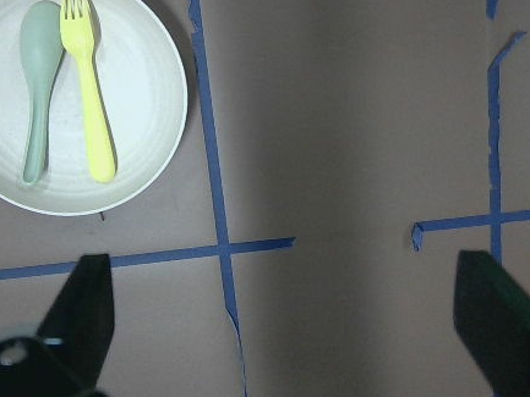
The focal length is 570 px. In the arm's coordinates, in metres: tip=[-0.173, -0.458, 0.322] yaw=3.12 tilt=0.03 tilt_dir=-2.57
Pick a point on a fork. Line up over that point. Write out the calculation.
Fork: at (77, 37)
Spot straight below the gripper: (253, 101)
Gap right in the image: about -0.137 m
Gap up in the image: about 0.056 m
Image right, in the arm's axes = (cos(yaw), sin(yaw)) = (cos(3.12), sin(3.12)) = (-1.000, 0.022)
Image up, in the arm's axes = (-sin(yaw), cos(yaw)) = (-0.022, -1.000)
Move = gap right * image right + gap up * image up = -0.137 * (-1.000, 0.022) + 0.056 * (-0.022, -1.000) = (0.136, -0.059) m
Goal = tip + move = (-0.173, -0.458) + (0.136, -0.059) = (-0.037, -0.517) m
Distance to move = sqrt(0.136^2 + (-0.059)^2) = 0.148 m
Lined up before the move (within 0.02 m)? 0.148 >= 0.02, so no
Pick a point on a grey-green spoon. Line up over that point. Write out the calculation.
Grey-green spoon: at (42, 50)
Spot straight below the gripper: (253, 101)
Gap right in the image: about -0.168 m
Gap up in the image: about 0.046 m
Image right, in the arm's axes = (cos(yaw), sin(yaw)) = (cos(3.12), sin(3.12)) = (-1.000, 0.022)
Image up, in the arm's axes = (-sin(yaw), cos(yaw)) = (-0.022, -1.000)
Move = gap right * image right + gap up * image up = -0.168 * (-1.000, 0.022) + 0.046 * (-0.022, -1.000) = (0.167, -0.050) m
Goal = tip + move = (-0.173, -0.458) + (0.167, -0.050) = (-0.006, -0.508) m
Distance to move = sqrt(0.167^2 + (-0.050)^2) = 0.174 m
Lined up before the move (within 0.02 m)? 0.174 >= 0.02, so no
